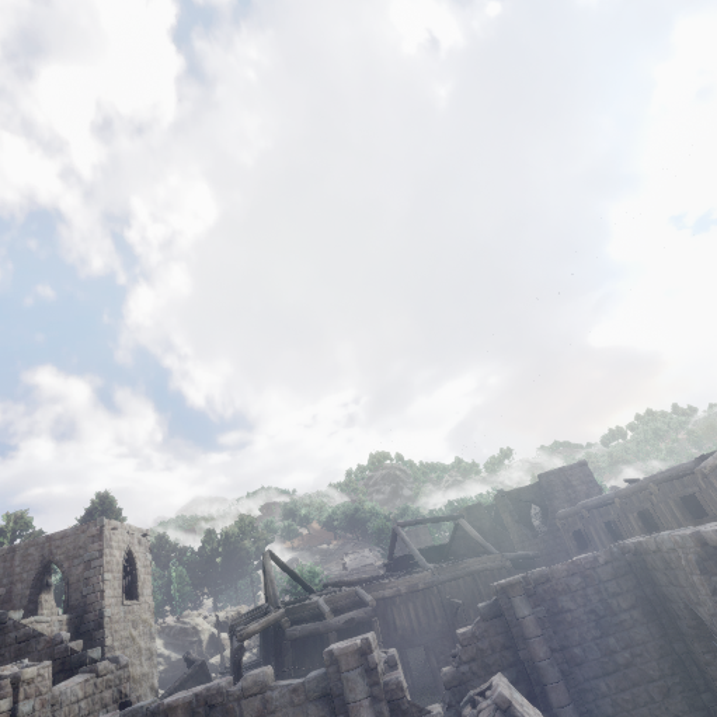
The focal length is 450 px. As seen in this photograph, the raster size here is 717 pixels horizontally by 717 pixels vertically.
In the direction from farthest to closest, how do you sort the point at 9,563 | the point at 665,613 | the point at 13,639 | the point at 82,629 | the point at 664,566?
1. the point at 9,563
2. the point at 82,629
3. the point at 13,639
4. the point at 665,613
5. the point at 664,566

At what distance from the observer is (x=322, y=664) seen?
24143 mm

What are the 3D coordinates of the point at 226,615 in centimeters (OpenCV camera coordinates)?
(-1364, 2597, 4620)

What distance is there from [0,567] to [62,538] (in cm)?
350

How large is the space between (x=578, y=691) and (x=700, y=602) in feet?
16.4

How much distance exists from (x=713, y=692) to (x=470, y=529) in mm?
17833

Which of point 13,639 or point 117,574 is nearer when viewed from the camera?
point 13,639

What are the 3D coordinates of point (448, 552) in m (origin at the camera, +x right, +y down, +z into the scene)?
(6.62, 14.72, 35.67)

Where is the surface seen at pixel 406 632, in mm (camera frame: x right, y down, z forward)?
(2449, 14986, 25759)

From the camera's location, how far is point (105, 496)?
54.4m

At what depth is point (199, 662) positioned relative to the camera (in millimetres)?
27391

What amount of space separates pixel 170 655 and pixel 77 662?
27418 mm

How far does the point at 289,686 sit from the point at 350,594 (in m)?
14.5

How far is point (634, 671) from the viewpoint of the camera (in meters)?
15.7

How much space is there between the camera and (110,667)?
16.8m

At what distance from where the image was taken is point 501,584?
1677 cm

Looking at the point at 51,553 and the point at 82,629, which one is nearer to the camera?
the point at 82,629

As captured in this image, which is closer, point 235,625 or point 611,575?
point 611,575

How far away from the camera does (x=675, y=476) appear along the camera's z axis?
1990 cm

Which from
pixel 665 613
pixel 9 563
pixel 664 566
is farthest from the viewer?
pixel 9 563

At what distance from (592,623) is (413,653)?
19838 millimetres

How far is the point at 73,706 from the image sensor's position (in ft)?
48.1

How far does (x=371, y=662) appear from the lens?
39.3 ft
